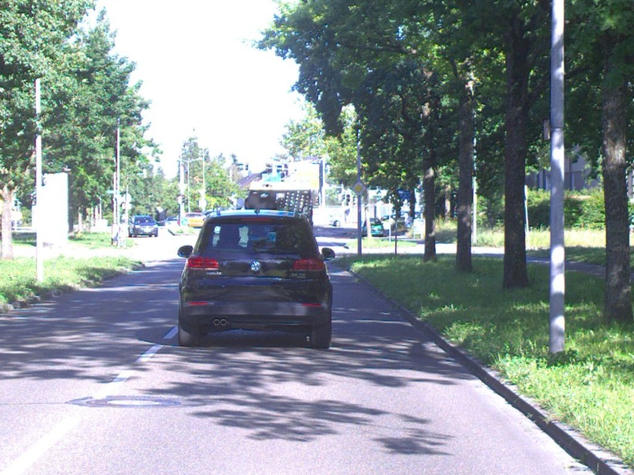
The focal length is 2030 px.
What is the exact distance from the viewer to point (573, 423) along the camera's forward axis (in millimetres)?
14841

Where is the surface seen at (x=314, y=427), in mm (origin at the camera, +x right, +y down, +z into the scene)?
(-23, 1454, 15635)

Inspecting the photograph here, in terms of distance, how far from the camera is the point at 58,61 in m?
40.5

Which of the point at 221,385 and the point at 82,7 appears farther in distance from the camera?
the point at 82,7

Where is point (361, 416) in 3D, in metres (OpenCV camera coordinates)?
(0.37, 1.46, 16.68)

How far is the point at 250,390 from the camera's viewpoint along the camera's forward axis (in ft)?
62.5

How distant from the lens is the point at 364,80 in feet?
172

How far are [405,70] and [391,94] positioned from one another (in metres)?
8.61

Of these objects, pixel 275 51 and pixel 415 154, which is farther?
pixel 415 154

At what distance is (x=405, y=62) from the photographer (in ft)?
173

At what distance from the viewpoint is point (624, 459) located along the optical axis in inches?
499

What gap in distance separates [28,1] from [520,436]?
23801mm

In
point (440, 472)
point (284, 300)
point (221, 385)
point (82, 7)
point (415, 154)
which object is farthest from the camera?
point (415, 154)

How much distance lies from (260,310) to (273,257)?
71 centimetres

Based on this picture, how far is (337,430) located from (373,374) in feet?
20.2

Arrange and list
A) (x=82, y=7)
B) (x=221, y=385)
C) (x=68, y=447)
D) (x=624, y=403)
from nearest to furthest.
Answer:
(x=68, y=447)
(x=624, y=403)
(x=221, y=385)
(x=82, y=7)

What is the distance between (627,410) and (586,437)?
776mm

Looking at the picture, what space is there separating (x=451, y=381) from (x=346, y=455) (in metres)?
7.03

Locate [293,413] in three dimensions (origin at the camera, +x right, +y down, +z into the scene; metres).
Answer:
(-0.19, 1.44, 16.79)

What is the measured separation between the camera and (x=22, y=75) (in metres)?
42.6

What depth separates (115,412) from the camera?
16.6 m

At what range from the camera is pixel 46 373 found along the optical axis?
2145 centimetres

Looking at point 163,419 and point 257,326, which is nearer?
point 163,419
